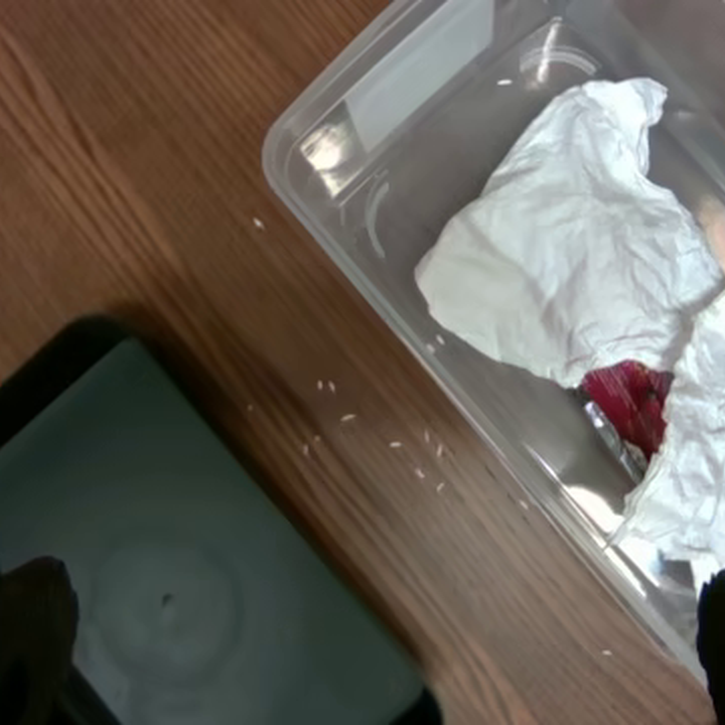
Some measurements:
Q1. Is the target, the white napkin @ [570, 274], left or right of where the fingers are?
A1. Right

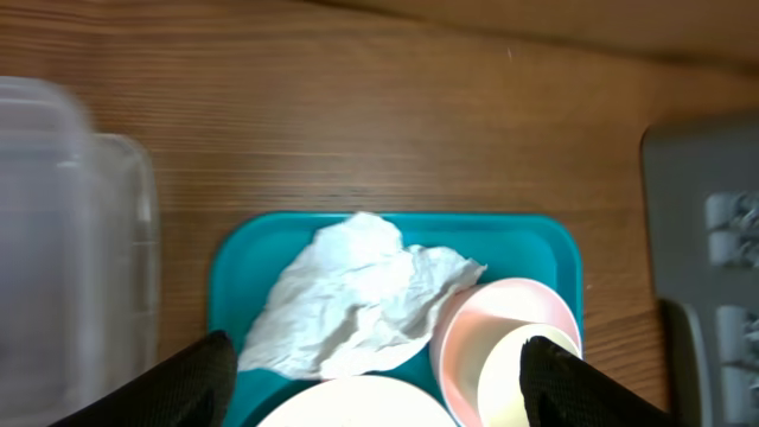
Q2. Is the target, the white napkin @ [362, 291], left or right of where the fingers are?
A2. Left

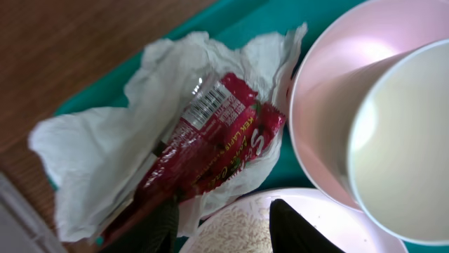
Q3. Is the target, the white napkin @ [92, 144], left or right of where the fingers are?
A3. Left

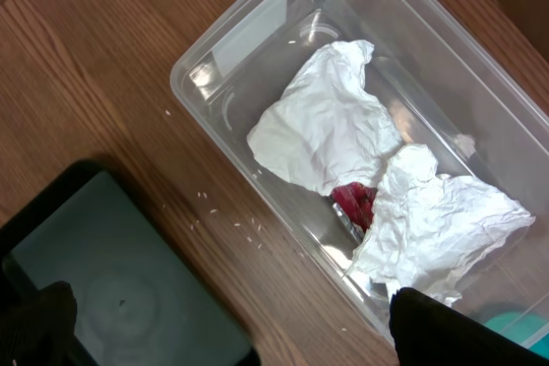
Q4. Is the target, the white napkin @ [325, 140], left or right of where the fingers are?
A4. Right

